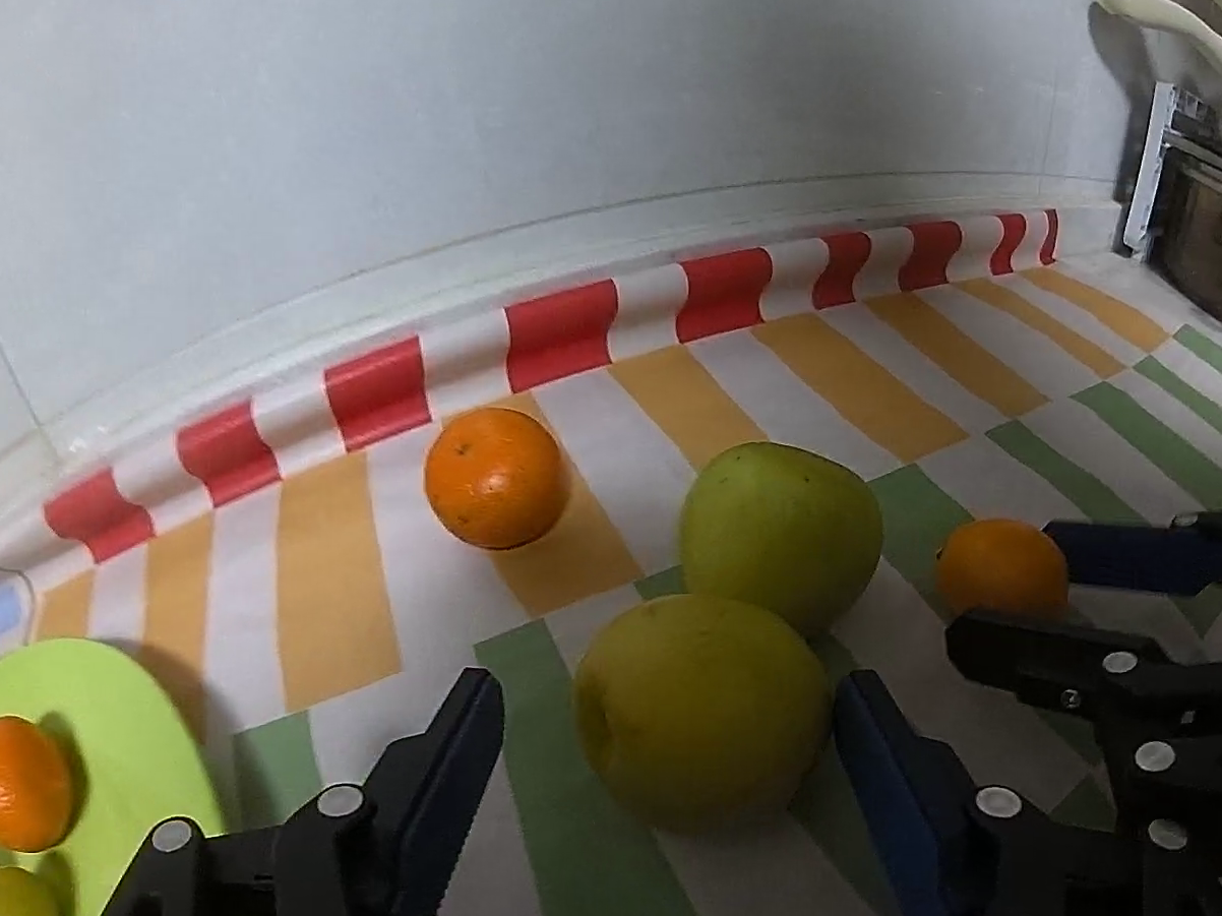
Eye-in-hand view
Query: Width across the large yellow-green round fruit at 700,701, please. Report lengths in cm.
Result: 4.6 cm
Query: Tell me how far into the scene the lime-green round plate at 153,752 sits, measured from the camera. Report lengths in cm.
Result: 11.3 cm
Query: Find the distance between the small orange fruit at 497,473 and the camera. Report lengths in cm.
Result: 16.8 cm
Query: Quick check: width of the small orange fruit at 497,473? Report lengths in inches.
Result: 1.7 in
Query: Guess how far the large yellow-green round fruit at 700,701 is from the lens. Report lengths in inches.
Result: 3.9 in
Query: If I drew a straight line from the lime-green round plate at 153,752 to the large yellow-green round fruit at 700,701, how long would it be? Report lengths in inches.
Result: 5.7 in
